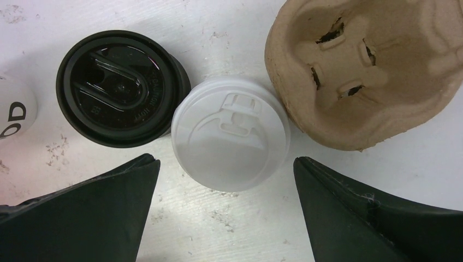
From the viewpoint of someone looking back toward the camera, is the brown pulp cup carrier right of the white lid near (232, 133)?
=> no
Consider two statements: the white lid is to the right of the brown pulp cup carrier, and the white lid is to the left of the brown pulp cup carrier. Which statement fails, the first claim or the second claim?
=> the first claim
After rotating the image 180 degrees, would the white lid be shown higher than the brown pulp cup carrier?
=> yes
